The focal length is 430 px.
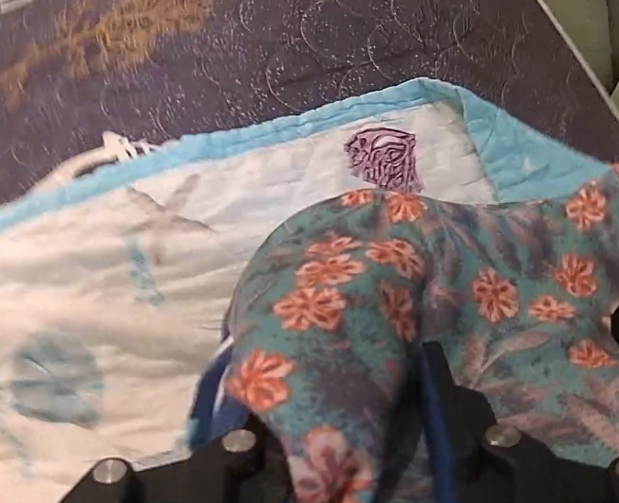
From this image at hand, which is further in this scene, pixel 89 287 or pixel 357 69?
pixel 357 69

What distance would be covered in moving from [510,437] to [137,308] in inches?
13.86

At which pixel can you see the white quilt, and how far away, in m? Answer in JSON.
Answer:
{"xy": [68, 300], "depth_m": 0.362}

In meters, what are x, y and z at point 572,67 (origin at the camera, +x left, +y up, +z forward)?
(-0.443, 0.322, 0.591)

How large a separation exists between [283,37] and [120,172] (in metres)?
0.306

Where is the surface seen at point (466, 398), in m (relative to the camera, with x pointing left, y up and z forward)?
(-0.033, -0.032, 0.085)

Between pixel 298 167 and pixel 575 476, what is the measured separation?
422 millimetres

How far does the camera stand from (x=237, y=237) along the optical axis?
401 millimetres

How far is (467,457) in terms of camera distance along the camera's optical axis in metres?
0.067

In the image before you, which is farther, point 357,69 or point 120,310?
point 357,69

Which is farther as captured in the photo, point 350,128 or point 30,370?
point 350,128

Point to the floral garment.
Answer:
(524, 300)

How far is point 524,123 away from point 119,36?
61.9 centimetres

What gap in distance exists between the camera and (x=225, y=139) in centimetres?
46.9

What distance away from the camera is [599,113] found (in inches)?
22.03

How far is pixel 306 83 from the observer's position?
53.9cm

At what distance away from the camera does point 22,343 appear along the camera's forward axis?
1.110ft

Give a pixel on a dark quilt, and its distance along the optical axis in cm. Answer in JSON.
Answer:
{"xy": [173, 18], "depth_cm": 56.9}

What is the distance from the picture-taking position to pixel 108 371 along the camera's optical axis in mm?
339

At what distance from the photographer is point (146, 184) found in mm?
424
